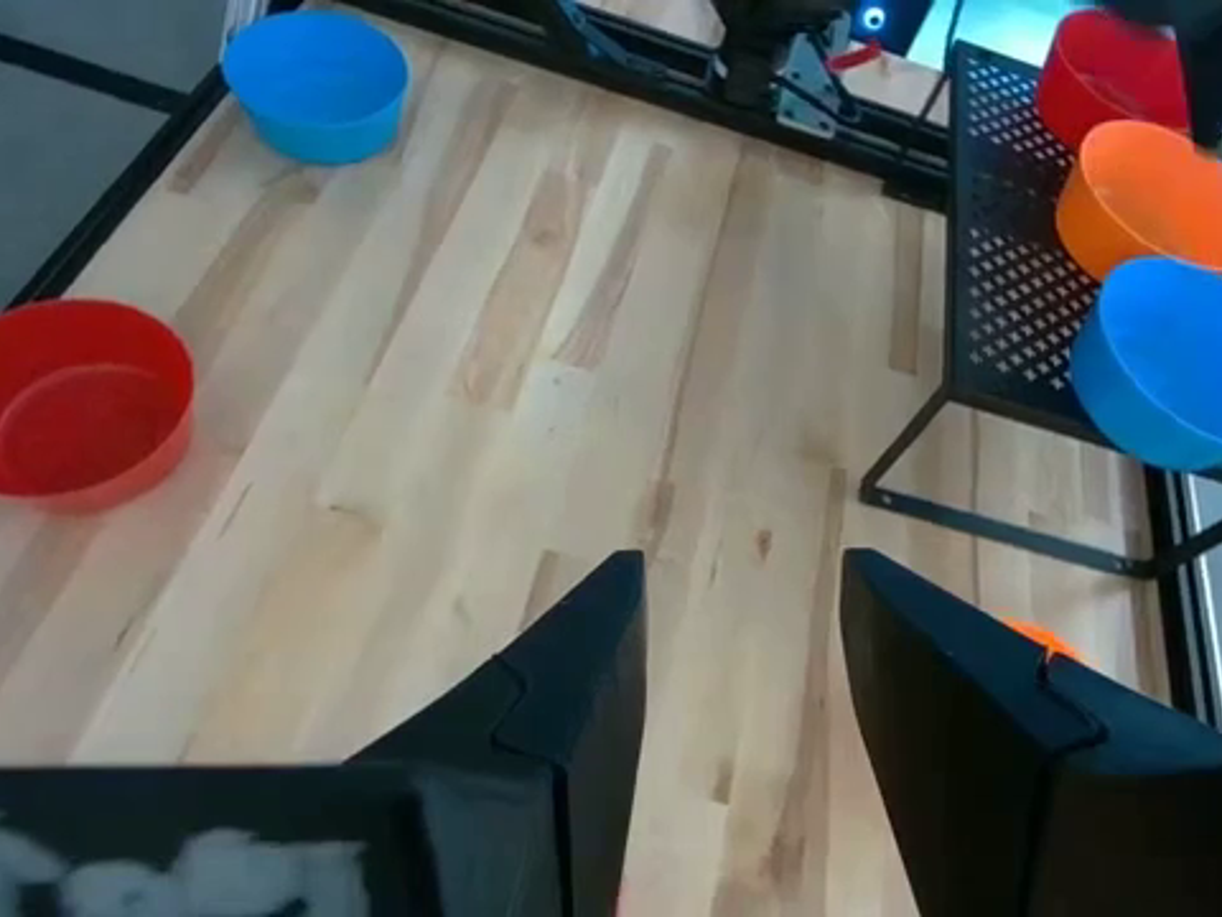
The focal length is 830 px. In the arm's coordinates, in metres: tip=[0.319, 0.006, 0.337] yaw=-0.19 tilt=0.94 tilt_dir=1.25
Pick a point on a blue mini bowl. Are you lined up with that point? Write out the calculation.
Blue mini bowl: at (1192, 390)
Where the gripper would land if lowered straight down: (577, 871)
Gap right in the picture ~ 0.308 m
Gap up in the picture ~ 0.227 m
Picture right, in the arm's axes = (cos(yaw), sin(yaw)) = (cos(-0.19), sin(-0.19)) = (0.982, -0.189)
Picture up, in the arm's axes = (-sin(yaw), cos(yaw)) = (0.189, 0.982)
Move = gap right * picture right + gap up * picture up = 0.308 * (0.982, -0.189) + 0.227 * (0.189, 0.982) = (0.345, 0.165) m
Target = tip + move = (0.319, 0.006) + (0.345, 0.165) = (0.664, 0.171) m
Distance to move = sqrt(0.345**2 + 0.165**2) = 0.382 m
Lined up (within 0.02 m)? 0.382 >= 0.02, so no
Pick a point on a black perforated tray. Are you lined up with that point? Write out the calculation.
Black perforated tray: at (1024, 291)
Where the gripper would land if lowered straight down: (577, 871)
Gap right in the picture ~ 0.226 m
Gap up in the picture ~ 0.292 m
Picture right, in the arm's axes = (cos(yaw), sin(yaw)) = (cos(-0.19), sin(-0.19)) = (0.982, -0.189)
Picture up, in the arm's axes = (-sin(yaw), cos(yaw)) = (0.189, 0.982)
Move = gap right * picture right + gap up * picture up = 0.226 * (0.982, -0.189) + 0.292 * (0.189, 0.982) = (0.277, 0.244) m
Target = tip + move = (0.319, 0.006) + (0.277, 0.244) = (0.596, 0.250) m
Distance to move = sqrt(0.277**2 + 0.244**2) = 0.369 m
Lined up (within 0.02 m)? 0.369 >= 0.02, so no
